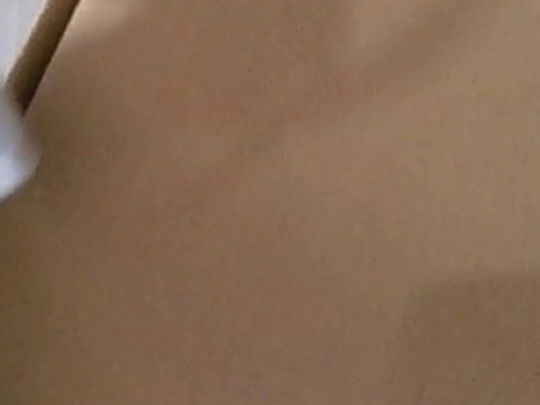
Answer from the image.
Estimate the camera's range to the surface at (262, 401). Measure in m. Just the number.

0.177

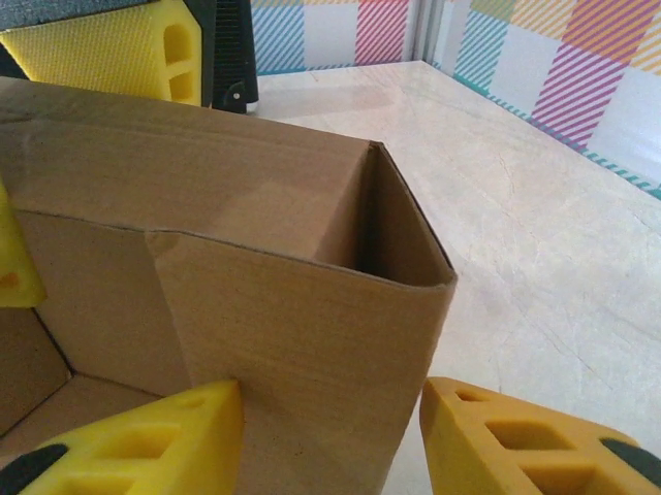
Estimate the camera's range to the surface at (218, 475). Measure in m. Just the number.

0.073

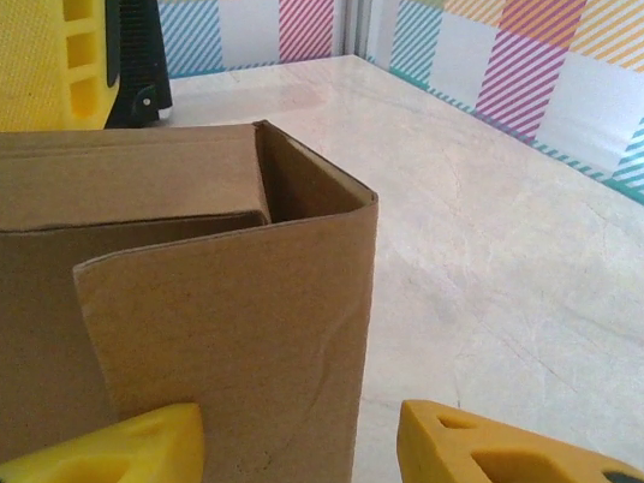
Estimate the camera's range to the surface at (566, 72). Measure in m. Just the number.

0.453

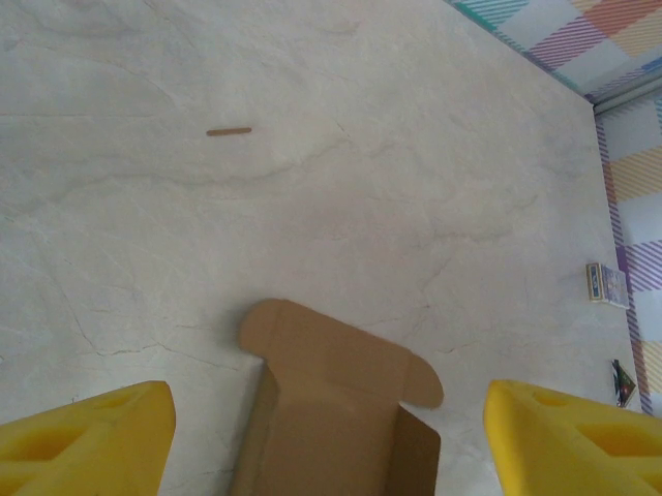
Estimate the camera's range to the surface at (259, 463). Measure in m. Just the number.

0.288

